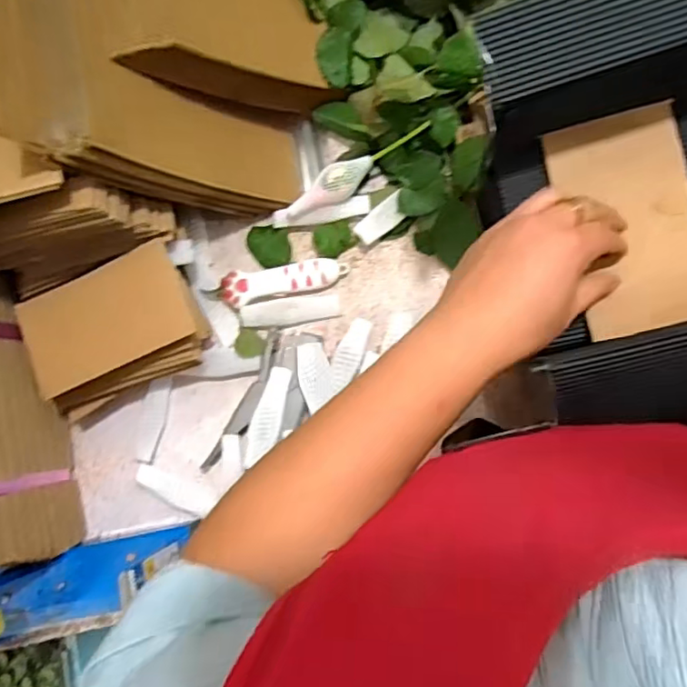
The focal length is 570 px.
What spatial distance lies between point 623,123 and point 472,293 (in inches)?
6.62

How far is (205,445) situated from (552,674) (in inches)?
17.72

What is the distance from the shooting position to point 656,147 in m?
0.361

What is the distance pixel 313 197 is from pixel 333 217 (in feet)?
0.090

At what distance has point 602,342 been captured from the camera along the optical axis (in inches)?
14.37

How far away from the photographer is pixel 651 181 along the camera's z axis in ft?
1.185

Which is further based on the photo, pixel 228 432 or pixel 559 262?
pixel 228 432

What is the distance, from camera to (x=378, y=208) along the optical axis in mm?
509

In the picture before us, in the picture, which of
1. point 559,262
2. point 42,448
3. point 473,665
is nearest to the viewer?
point 473,665

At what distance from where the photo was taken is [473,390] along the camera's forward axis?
0.999 ft

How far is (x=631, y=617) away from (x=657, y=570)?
0.013 m

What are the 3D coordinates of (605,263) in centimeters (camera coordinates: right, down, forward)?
(16.3, -5.0, 35.8)

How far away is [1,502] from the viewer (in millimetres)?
462

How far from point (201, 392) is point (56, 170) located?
236 mm

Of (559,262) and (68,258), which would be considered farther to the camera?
(68,258)

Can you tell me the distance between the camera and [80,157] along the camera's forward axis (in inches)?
14.61

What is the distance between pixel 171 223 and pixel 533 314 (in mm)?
313

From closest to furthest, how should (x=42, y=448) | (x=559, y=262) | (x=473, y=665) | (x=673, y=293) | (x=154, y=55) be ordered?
(x=473, y=665) → (x=559, y=262) → (x=673, y=293) → (x=154, y=55) → (x=42, y=448)

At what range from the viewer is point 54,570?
51.8cm

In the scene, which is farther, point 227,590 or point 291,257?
point 291,257

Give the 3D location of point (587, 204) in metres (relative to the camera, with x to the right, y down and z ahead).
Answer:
(0.139, -0.079, 0.327)

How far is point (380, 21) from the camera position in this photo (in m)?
0.512

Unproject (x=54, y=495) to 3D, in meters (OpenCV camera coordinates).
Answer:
(-0.264, 0.139, 0.525)
